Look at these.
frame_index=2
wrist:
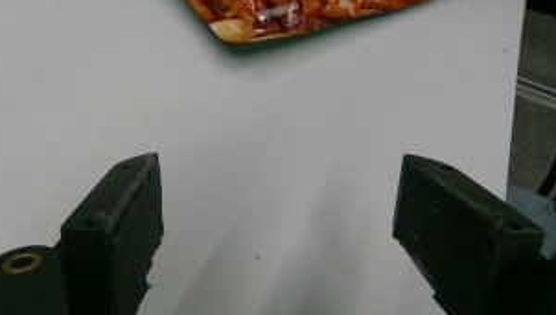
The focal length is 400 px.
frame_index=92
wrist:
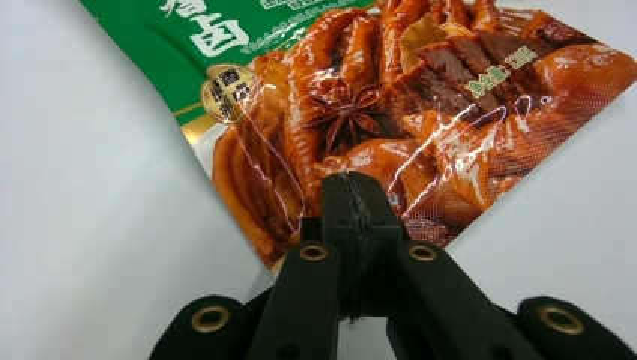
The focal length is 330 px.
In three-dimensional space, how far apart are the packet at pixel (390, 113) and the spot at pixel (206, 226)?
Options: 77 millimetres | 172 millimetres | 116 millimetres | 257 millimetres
77 millimetres
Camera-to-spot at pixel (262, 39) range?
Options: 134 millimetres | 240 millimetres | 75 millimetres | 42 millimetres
134 millimetres
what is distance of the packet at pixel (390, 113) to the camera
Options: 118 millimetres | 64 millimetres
118 millimetres
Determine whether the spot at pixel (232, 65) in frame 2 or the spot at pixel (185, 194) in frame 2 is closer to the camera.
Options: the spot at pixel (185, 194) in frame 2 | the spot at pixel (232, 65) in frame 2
the spot at pixel (185, 194) in frame 2
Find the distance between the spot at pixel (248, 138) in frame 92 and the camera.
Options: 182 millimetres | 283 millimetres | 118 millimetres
118 millimetres
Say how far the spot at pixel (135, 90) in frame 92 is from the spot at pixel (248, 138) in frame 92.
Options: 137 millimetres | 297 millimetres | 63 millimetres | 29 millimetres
63 millimetres
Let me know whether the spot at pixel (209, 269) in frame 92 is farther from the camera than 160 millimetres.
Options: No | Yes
No
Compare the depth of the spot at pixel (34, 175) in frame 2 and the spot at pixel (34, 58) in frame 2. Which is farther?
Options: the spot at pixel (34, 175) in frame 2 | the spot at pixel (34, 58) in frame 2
the spot at pixel (34, 58) in frame 2
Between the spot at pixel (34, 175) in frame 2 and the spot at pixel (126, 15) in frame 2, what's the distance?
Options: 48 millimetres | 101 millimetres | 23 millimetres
101 millimetres
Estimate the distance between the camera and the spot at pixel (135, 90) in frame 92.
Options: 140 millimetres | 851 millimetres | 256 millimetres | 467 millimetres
140 millimetres
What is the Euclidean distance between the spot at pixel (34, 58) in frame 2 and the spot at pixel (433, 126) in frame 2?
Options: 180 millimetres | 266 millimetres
180 millimetres
